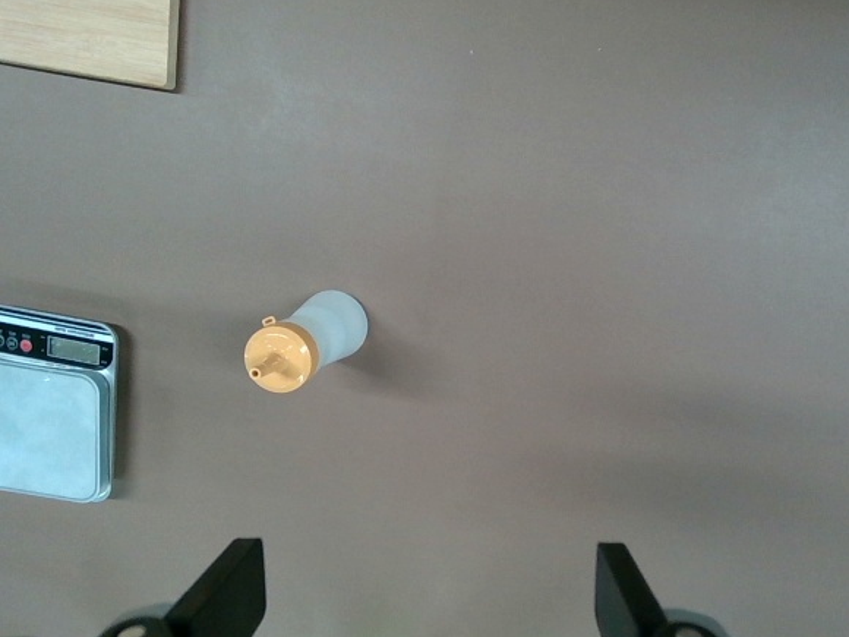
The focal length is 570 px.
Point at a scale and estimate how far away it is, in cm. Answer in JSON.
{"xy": [56, 359], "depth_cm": 58.6}
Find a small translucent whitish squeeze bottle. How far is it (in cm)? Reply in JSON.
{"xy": [327, 330], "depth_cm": 48.5}
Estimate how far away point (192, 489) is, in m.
0.636
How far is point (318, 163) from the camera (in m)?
0.554
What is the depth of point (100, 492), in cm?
60.6
